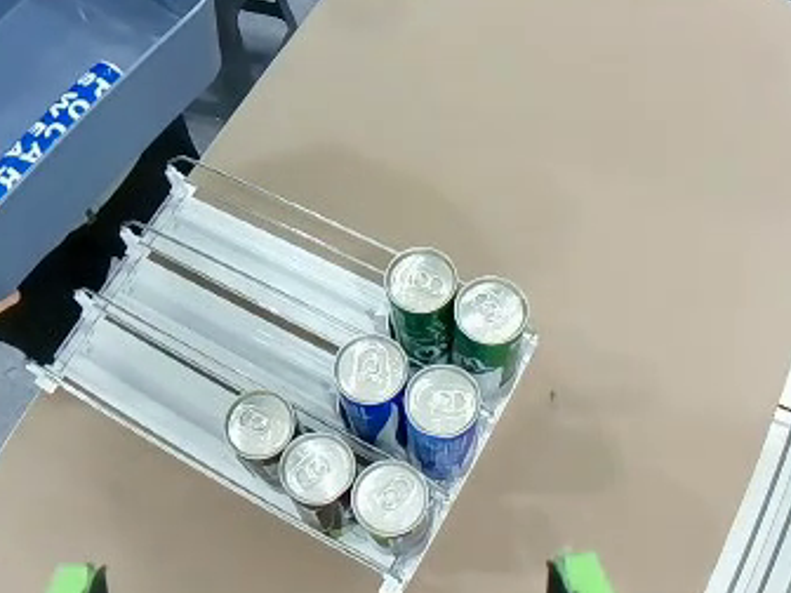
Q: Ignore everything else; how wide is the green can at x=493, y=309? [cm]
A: 4.6 cm
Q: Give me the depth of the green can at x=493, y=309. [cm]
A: 58.1 cm
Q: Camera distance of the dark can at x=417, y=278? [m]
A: 0.599 m
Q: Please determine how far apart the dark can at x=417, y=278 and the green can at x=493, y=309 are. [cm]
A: 5.8 cm
